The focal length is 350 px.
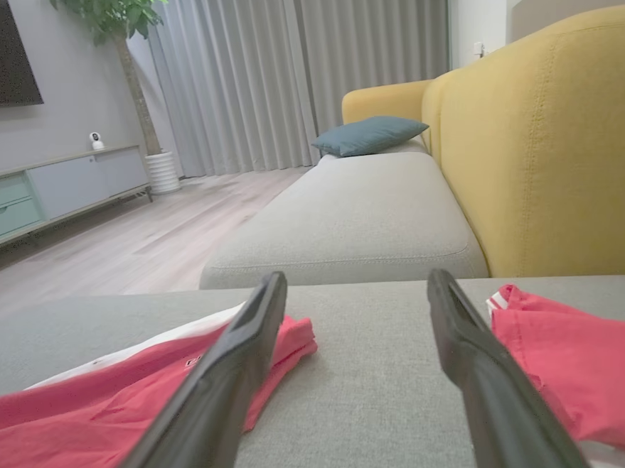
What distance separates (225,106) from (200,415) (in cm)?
415.6

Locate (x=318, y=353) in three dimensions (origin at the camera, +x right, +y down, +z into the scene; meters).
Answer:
(0.005, 0.109, 0.315)

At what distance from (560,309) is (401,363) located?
13.7 centimetres

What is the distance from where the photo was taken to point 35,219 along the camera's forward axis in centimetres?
224.9

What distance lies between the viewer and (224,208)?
2.600 m

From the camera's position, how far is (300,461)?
219mm

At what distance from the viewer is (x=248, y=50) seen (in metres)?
3.635

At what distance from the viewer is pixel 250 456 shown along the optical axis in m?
0.230

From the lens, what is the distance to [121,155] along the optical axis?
2.904 m

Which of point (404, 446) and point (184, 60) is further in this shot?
point (184, 60)

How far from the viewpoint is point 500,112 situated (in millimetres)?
525

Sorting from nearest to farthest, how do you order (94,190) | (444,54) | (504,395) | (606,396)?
(504,395) < (606,396) < (94,190) < (444,54)

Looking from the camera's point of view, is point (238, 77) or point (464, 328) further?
point (238, 77)

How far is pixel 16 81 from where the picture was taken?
245.9cm

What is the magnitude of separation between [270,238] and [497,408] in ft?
2.223

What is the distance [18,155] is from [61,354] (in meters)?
2.776

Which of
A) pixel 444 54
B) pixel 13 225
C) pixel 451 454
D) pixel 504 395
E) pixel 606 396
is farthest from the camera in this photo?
pixel 444 54

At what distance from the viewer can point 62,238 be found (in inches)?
96.82

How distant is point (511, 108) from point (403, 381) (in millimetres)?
430

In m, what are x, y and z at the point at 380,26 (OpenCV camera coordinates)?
(0.641, -1.940, 3.303)

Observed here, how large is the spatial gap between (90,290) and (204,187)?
2101 mm

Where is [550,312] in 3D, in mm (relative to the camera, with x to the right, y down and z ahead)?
(181, 60, 245)

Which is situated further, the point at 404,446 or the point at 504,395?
the point at 404,446
